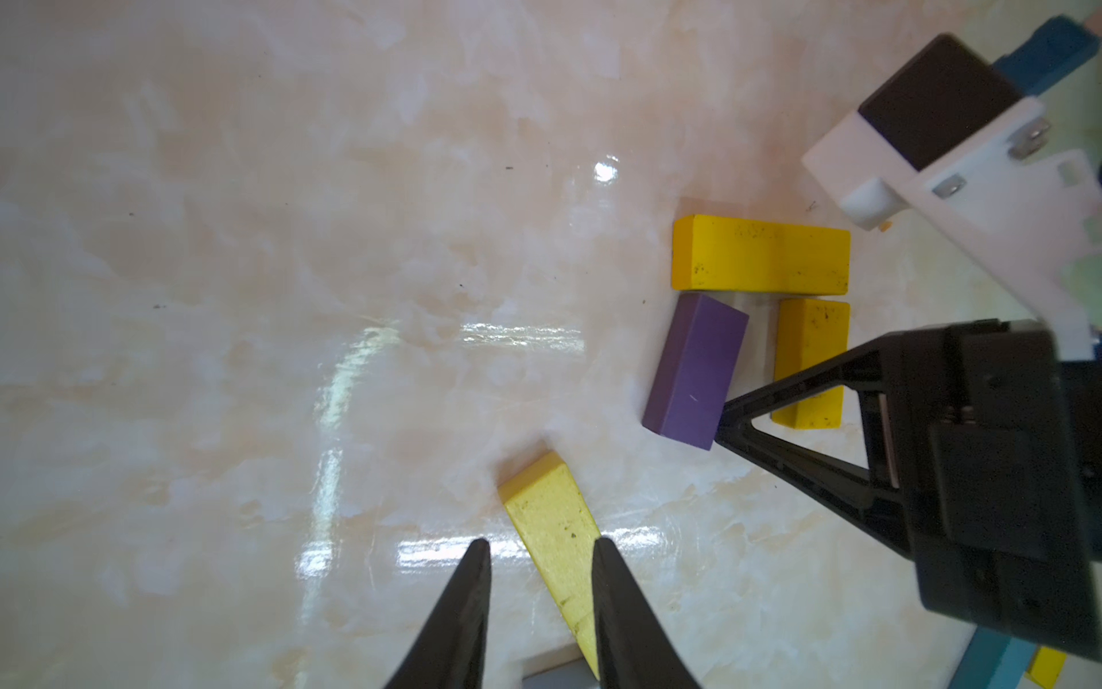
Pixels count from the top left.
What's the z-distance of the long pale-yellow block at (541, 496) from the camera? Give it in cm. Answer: About 15.0 cm
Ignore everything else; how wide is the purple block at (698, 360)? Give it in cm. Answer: About 3.2 cm
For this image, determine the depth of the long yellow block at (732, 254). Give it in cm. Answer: About 16.8 cm
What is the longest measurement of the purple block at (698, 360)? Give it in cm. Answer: About 5.9 cm
